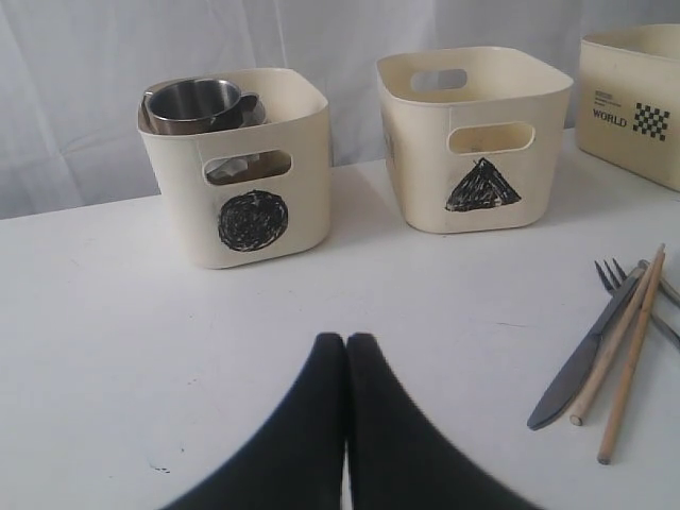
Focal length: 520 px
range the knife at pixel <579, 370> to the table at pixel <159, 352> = 31.5 centimeters
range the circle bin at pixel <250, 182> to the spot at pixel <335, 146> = 34.3 centimeters
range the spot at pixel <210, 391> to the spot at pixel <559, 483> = 23.2 centimeters
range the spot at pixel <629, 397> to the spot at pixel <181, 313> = 35.2 centimeters
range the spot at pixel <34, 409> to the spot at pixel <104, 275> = 17.9 centimeters
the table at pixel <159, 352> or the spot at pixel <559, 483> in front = the spot at pixel <559, 483>
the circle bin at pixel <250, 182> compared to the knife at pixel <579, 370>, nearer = the knife
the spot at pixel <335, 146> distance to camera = 79.8 centimeters
